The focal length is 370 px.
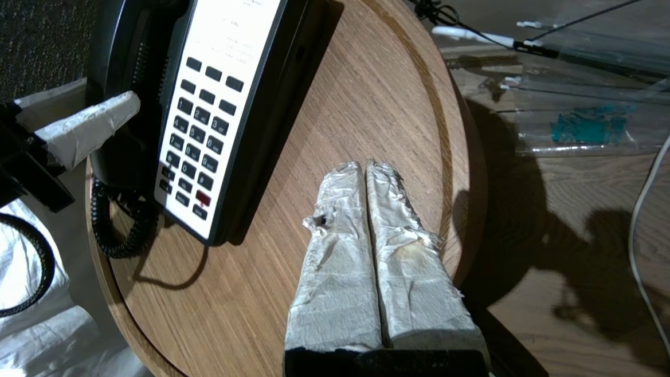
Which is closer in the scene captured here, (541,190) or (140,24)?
(140,24)

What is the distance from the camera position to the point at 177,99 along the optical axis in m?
0.291

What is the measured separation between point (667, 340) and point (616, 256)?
162 mm

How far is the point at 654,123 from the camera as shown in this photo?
1.911 ft

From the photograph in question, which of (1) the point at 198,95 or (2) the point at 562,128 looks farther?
(2) the point at 562,128

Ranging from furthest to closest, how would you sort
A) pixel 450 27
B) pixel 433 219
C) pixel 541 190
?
pixel 541 190
pixel 450 27
pixel 433 219

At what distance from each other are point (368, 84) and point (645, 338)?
763mm

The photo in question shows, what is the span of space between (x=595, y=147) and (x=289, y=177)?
24.76 inches

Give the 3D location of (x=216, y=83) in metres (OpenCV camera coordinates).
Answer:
(-0.087, -0.076, 0.269)

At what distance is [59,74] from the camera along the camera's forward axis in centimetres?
52.2

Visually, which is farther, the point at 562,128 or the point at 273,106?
the point at 562,128

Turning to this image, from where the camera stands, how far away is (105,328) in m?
0.597

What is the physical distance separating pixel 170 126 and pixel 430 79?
0.206 m

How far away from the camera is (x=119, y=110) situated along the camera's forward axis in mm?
278

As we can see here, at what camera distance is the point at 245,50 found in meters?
0.254

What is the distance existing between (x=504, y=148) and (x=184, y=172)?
0.662 meters

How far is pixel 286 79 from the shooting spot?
0.267 meters

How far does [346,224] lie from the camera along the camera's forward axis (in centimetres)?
9.1

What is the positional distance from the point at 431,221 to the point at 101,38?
27.5cm

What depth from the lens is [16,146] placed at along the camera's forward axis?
0.759ft

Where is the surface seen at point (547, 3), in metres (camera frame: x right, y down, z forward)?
(0.299, -0.261, 0.523)

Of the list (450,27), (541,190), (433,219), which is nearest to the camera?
(433,219)

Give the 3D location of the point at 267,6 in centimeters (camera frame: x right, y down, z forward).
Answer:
(-4.5, -12.0, 24.3)
